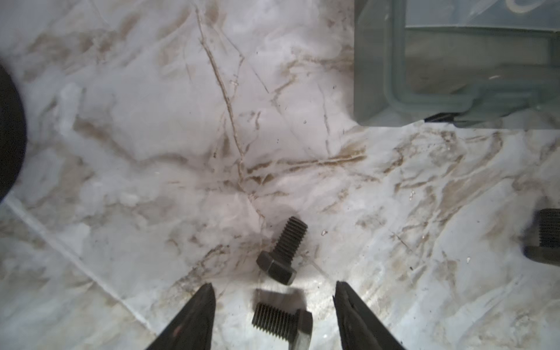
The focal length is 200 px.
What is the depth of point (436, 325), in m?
0.134
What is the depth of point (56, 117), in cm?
11.8
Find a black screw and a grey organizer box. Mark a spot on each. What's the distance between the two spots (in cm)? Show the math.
Black screw: pixel (275, 261), depth ≈ 10.6 cm
Grey organizer box: pixel (461, 75), depth ≈ 13.3 cm
Offset in the image plane ≈ 16.6 cm
Depth offset = 13.3 - 10.6 = 2.7 cm
Total distance = √(offset in the image plane² + depth offset²) = √(16.6² + 2.7²) = 16.8 cm
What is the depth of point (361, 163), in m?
0.130
